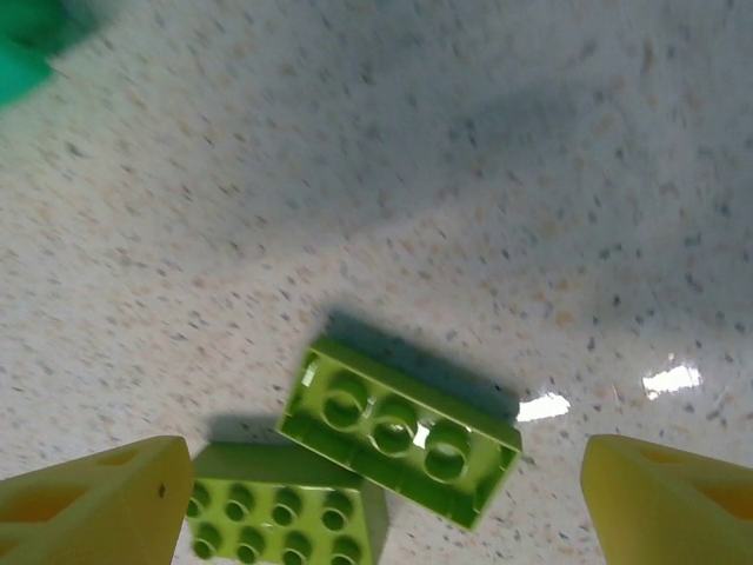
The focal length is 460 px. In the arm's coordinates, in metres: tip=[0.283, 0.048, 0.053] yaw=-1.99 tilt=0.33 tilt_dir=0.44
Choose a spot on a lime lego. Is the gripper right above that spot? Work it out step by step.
Lime lego: pixel (400, 430)
Where the gripper would land: (420, 375)
Gap right in the image ≈ -0.005 m
Gap up in the image ≈ -0.016 m
Image right, in the arm's axes = (cos(yaw), sin(yaw)) = (cos(-1.99), sin(-1.99)) = (-0.407, -0.913)
Image up, in the arm's axes = (-sin(yaw), cos(yaw)) = (0.913, -0.407)
Move = gap right × image right + gap up × image up = -0.005 × (-0.407, -0.913) + (-0.016) × (0.913, -0.407) = (-0.013, 0.011) m
Target = tip + move = (0.283, 0.048) + (-0.013, 0.011) = (0.270, 0.059) m
Distance to move = √((-0.013)² + 0.011²) = 0.017 m
Lined up (within 0.02 m)? 0.017 < 0.02, so yes
